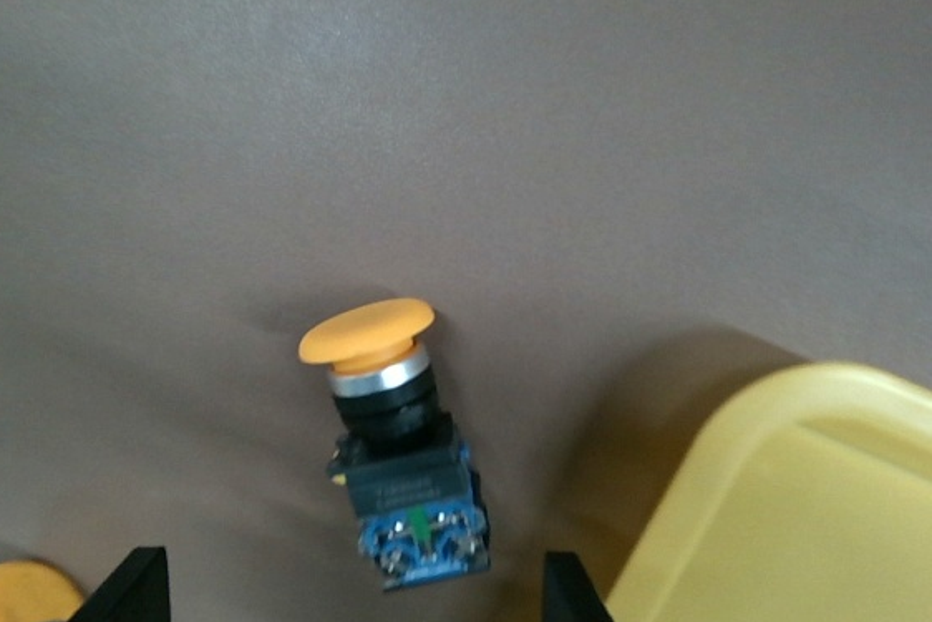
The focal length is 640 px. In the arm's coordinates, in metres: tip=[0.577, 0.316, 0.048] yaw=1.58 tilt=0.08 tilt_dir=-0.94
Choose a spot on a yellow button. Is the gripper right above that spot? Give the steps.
Yellow button: at (392, 432)
Spot straight below the gripper: (370, 537)
Offset right in the image ≈ 0.006 m
Offset up in the image ≈ 0.032 m
Image right, in the arm's axes = (cos(yaw), sin(yaw)) = (cos(1.58), sin(1.58)) = (-0.009, 1.000)
Image up, in the arm's axes = (-sin(yaw), cos(yaw)) = (-1.000, -0.009)
Move = offset right × image right + offset up × image up = 0.006 × (-0.009, 1.000) + 0.032 × (-1.000, -0.009) = (-0.032, 0.006) m
Target = tip + move = (0.577, 0.316) + (-0.032, 0.006) = (0.545, 0.322) m
Length of the move = √((-0.032)² + 0.006²) = 0.033 m
Lined up (within 0.02 m)? 0.033 ≥ 0.02, so no
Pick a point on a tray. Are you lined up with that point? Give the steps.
Tray: at (800, 516)
Spot straight below the gripper: (370, 537)
Offset right in the image ≈ 0.133 m
Offset up in the image ≈ -0.005 m (measured in the arm's xy plane; from this camera angle, the point appears above the landing spot)
Image right, in the arm's axes = (cos(yaw), sin(yaw)) = (cos(1.58), sin(1.58)) = (-0.009, 1.000)
Image up, in the arm's axes = (-sin(yaw), cos(yaw)) = (-1.000, -0.009)
Move = offset right × image right + offset up × image up = 0.133 × (-0.009, 1.000) + (-0.005) × (-1.000, -0.009) = (0.004, 0.133) m
Target = tip + move = (0.577, 0.316) + (0.004, 0.133) = (0.581, 0.449) m
Length of the move = √(0.004² + 0.133²) = 0.133 m
Lined up (within 0.02 m)? 0.133 ≥ 0.02, so no
